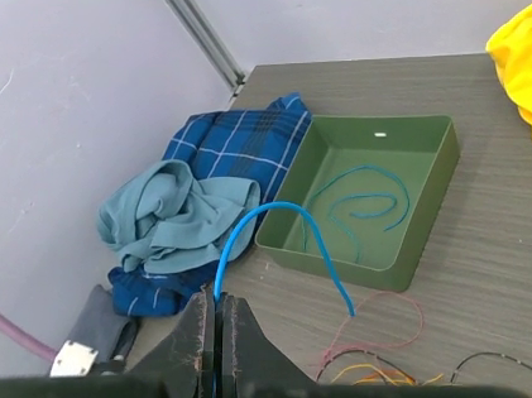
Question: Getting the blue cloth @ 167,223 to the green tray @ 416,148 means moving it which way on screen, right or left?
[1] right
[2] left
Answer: [1]

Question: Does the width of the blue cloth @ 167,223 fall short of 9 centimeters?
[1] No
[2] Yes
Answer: [1]

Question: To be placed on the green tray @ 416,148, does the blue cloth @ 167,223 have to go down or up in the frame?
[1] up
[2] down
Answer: [1]

